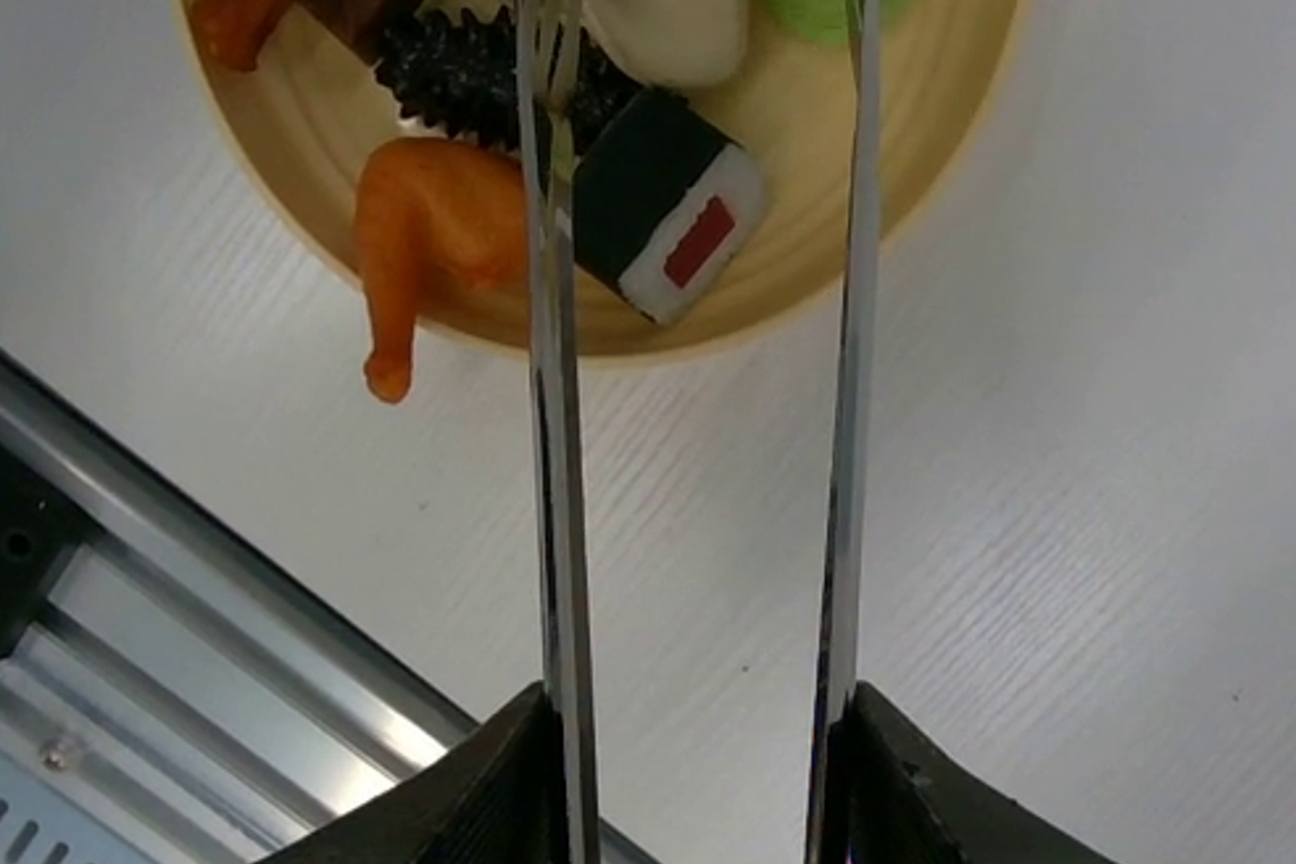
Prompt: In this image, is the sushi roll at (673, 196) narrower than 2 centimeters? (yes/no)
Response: no

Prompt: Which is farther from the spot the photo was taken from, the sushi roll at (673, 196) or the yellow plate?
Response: the yellow plate

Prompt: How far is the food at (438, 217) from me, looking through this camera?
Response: 23.9 centimeters

